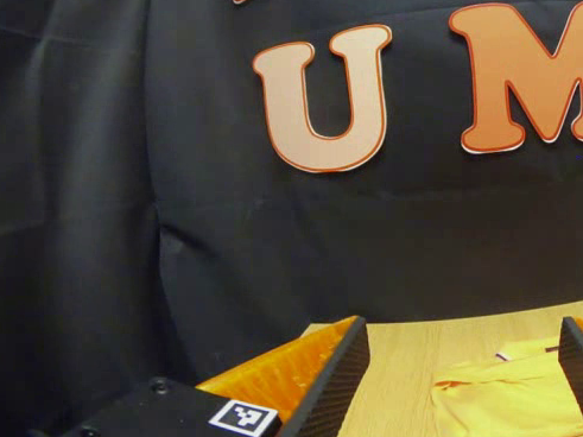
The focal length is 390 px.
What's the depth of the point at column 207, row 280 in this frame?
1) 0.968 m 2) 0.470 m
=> 1
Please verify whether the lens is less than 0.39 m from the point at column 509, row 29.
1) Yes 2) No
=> 2
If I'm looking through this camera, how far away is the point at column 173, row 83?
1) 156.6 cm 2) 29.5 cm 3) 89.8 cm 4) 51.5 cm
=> 3
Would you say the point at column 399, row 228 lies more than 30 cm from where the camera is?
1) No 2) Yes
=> 2
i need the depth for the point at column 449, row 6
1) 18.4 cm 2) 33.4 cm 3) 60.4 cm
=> 3
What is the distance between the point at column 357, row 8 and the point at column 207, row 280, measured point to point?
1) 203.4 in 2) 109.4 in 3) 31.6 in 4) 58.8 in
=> 3
